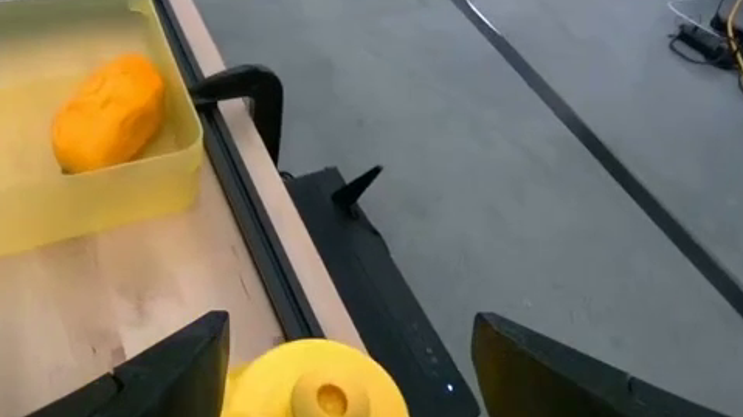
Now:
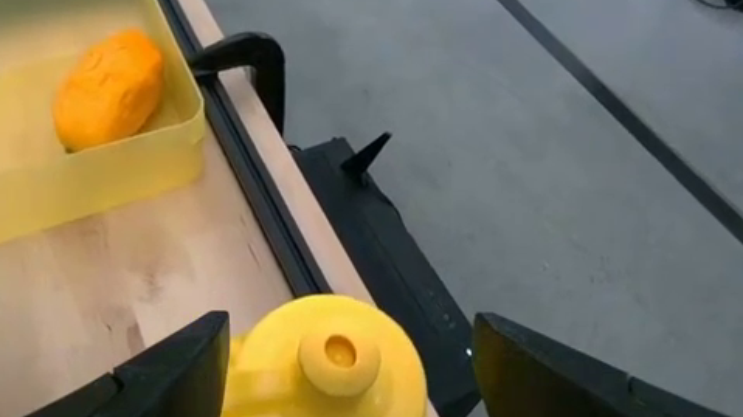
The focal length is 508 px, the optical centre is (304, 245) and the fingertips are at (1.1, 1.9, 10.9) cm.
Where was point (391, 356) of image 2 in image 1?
[380, 407]
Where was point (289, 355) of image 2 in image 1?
[281, 400]
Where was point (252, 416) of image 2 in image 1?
out of view
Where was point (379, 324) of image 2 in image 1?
[369, 374]
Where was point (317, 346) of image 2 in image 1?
[309, 393]
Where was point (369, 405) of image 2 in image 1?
out of view
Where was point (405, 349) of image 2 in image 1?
[394, 401]
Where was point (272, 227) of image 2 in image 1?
[263, 257]
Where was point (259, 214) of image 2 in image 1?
[251, 244]
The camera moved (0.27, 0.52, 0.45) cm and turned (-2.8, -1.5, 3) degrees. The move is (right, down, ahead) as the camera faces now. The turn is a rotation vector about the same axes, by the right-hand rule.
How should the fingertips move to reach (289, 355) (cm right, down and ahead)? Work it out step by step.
Match in image 1: (281, 400)
Lens distortion: small
Corrected for the turn = (281, 400) rotated by (2.8, 1.5, -3) degrees = (302, 374)
Shift in y = 374 - 355 = 19 px
Pixels from centre = 374 - 245 = 129 px
Depth = (focal length · move down - pixels from centre · move ahead) / shift = (508 · 0.52 - 129 · 0.45) / 19 = (264.16 - 58.05) / 19 = 206.11 / 19 = 10.8 cm
Right of the camera = (x - centre x) · depth / focal length = (289 - 304) · 10.8 / 508 = -0.3 cm
Down from the camera = (y - centre y) · depth / focal length = (355 - 245) · 10.8 / 508 = 2.3 cm
From the fingertips = (right, down, depth) - fingertips = (-0.3, 2.3, 10.8) - (1.1, 1.9, 10.9) = (-1.4, 0.4, -0.1) cm
Is that point where the fingertips would close? yes
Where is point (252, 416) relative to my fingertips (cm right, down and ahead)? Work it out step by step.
Match in image 1: out of view, so can't triangulate
Depth by eye ≈ 11.3 cm
Right of the camera = (x - centre x) · depth / focal length = (252 - 304) · 11.3 / 508 = -1.2 cm
Down from the camera = (y - centre y) · depth / focal length = (416 - 245) · 11.3 / 508 = 3.8 cm
From the fingertips = (right, down, depth) - fingertips = (-1.2, 3.8, 11.3) - (1.1, 1.9, 10.9) = (-2.3, 1.9, 0.4) cm
Is that point where the fingertips would close? no
